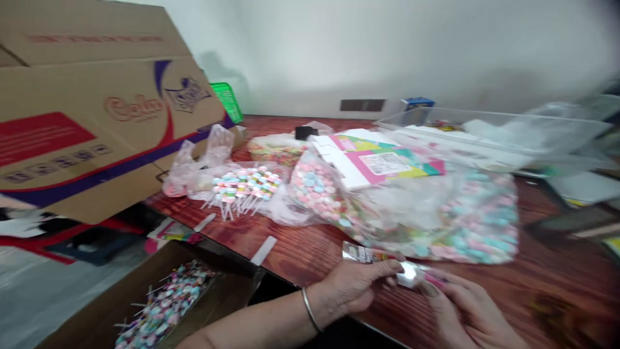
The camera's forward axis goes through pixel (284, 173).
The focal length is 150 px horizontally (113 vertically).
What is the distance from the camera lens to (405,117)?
0.744 meters

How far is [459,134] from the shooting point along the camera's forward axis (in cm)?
50.8

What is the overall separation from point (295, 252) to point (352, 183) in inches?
10.18

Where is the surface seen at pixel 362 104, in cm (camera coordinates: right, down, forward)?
(49.0, -57.2, 95.3)

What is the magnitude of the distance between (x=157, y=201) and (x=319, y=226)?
1.936 feet

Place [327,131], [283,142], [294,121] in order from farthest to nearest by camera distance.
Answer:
[294,121]
[327,131]
[283,142]

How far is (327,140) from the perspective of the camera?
48.7 centimetres

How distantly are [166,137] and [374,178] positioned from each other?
2.216ft

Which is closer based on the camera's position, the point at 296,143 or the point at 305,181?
the point at 305,181

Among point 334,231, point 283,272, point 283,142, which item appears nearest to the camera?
point 283,272

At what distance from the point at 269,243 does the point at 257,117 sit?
1249 mm

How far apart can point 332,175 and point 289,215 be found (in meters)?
0.184

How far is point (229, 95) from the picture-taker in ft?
3.415

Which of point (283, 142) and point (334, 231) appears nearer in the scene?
point (334, 231)

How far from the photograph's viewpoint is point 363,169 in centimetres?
40.0

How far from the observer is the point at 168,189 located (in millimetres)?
557

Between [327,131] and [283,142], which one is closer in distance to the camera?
[283,142]

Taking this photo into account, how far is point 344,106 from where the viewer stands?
1.010 meters

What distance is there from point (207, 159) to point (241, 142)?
28.1 cm

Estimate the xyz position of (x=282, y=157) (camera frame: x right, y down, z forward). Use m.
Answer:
(-0.005, -0.085, 0.615)

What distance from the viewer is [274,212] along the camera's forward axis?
0.426m

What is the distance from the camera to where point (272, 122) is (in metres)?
1.198

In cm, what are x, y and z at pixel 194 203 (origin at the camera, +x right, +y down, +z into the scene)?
(-31.7, 14.0, 54.0)
